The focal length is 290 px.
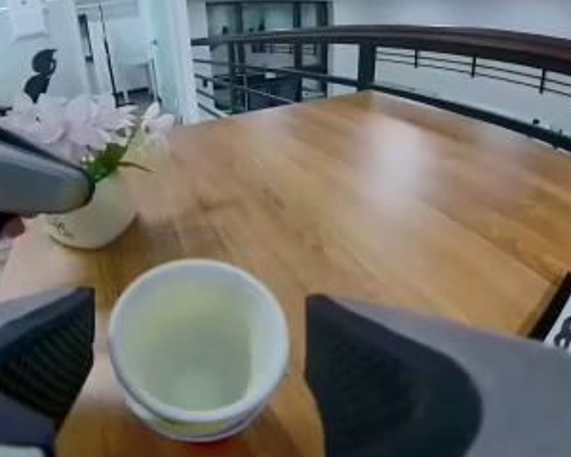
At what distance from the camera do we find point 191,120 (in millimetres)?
2884

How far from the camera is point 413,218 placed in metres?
0.384

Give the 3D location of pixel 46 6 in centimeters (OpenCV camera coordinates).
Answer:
(-197.5, -187.7, 141.9)

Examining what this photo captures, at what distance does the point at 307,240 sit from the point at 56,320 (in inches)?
11.63

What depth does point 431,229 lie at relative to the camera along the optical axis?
1.200 ft

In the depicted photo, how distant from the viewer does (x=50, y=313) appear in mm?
60

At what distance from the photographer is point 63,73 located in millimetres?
1829

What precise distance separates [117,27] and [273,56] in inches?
128.50

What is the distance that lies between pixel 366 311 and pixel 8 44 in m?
3.112

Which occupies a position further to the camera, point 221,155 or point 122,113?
point 221,155

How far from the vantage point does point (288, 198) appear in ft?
1.353

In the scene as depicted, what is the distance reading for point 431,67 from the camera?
5.290 metres

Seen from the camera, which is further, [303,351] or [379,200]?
[379,200]

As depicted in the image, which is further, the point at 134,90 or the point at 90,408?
the point at 134,90

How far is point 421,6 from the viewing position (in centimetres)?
470.6

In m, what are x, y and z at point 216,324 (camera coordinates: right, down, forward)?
(-0.026, 0.039, 0.114)

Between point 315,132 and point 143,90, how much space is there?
4953 mm

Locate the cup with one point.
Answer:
(198,347)
